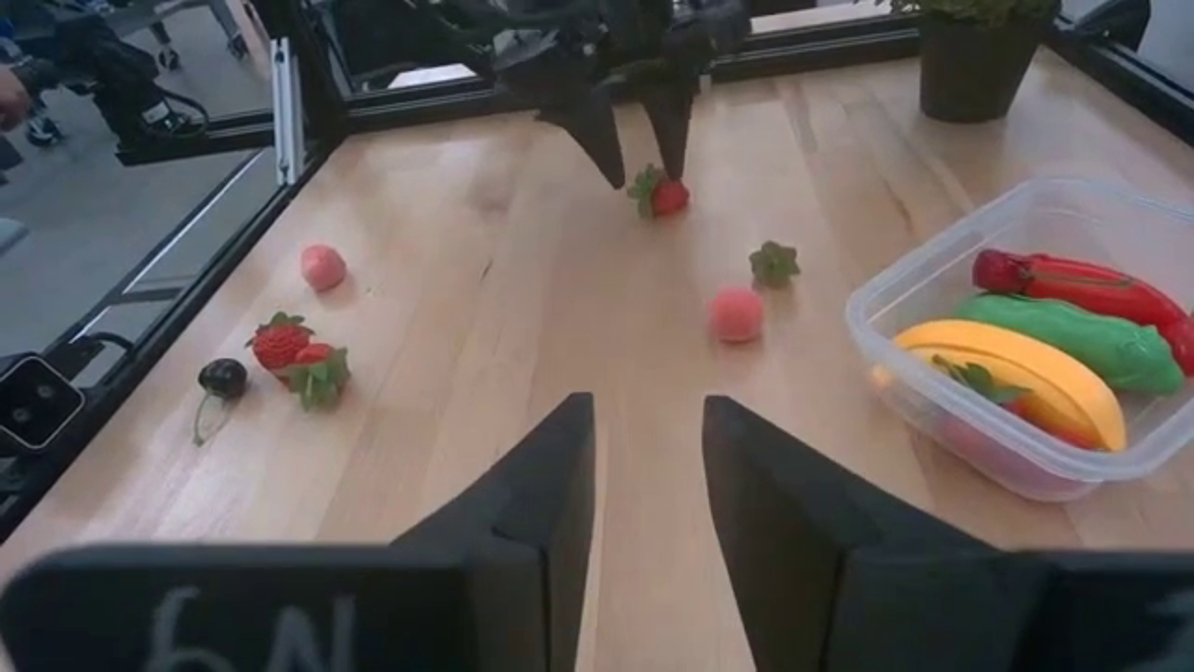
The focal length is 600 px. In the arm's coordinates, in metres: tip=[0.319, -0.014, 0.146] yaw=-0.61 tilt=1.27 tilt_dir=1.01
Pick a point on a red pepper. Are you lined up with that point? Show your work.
Red pepper: at (1081, 286)
Spot straight below the gripper: below the picture
Error right in the picture ≈ 0.210 m
Error up in the picture ≈ 0.167 m
Picture right, in the arm's axes = (cos(yaw), sin(yaw)) = (cos(-0.61), sin(-0.61)) = (0.820, -0.573)
Picture up, in the arm's axes = (-sin(yaw), cos(yaw)) = (0.573, 0.820)
Move = error right × picture right + error up × picture up = 0.210 × (0.820, -0.573) + 0.167 × (0.573, 0.820) = (0.268, 0.017) m
Target = tip + move = (0.319, -0.014) + (0.268, 0.017) = (0.587, 0.003) m
Distance to move = √(0.268² + 0.017²) = 0.269 m
Lined up (within 0.02 m)? 0.269 ≥ 0.02, so no
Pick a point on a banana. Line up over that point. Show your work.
Banana: at (1002, 370)
Spot straight below the gripper: below the picture
Error right in the picture ≈ 0.150 m
Error up in the picture ≈ 0.119 m
Picture right, in the arm's axes = (cos(yaw), sin(yaw)) = (cos(-0.61), sin(-0.61)) = (0.820, -0.573)
Picture up, in the arm's axes = (-sin(yaw), cos(yaw)) = (0.573, 0.820)
Move = error right × picture right + error up × picture up = 0.150 × (0.820, -0.573) + 0.119 × (0.573, 0.820) = (0.191, 0.012) m
Target = tip + move = (0.319, -0.014) + (0.191, 0.012) = (0.510, -0.002) m
Distance to move = √(0.191² + 0.012²) = 0.191 m
Lined up already (within 0.02 m)? 0.191 ≥ 0.02, so no
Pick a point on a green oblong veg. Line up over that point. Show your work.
Green oblong veg: at (1071, 340)
Spot straight below the gripper: below the picture
Error right in the picture ≈ 0.188 m
Error up in the picture ≈ 0.135 m
Picture right, in the arm's axes = (cos(yaw), sin(yaw)) = (cos(-0.61), sin(-0.61)) = (0.820, -0.573)
Picture up, in the arm's axes = (-sin(yaw), cos(yaw)) = (0.573, 0.820)
Move = error right × picture right + error up × picture up = 0.188 × (0.820, -0.573) + 0.135 × (0.573, 0.820) = (0.232, 0.003) m
Target = tip + move = (0.319, -0.014) + (0.232, 0.003) = (0.551, -0.011) m
Distance to move = √(0.232² + 0.003²) = 0.232 m
Lined up already (within 0.02 m)? 0.232 ≥ 0.02, so no
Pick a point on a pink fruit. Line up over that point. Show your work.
Pink fruit: at (735, 312)
Spot straight below the gripper: below the picture
Error right in the picture ≈ 0.048 m
Error up in the picture ≈ 0.193 m
Picture right, in the arm's axes = (cos(yaw), sin(yaw)) = (cos(-0.61), sin(-0.61)) = (0.820, -0.573)
Picture up, in the arm's axes = (-sin(yaw), cos(yaw)) = (0.573, 0.820)
Move = error right × picture right + error up × picture up = 0.048 × (0.820, -0.573) + 0.193 × (0.573, 0.820) = (0.150, 0.131) m
Target = tip + move = (0.319, -0.014) + (0.150, 0.131) = (0.469, 0.117) m
Distance to move = √(0.150² + 0.131²) = 0.199 m
Lined up already (within 0.02 m)? 0.199 ≥ 0.02, so no
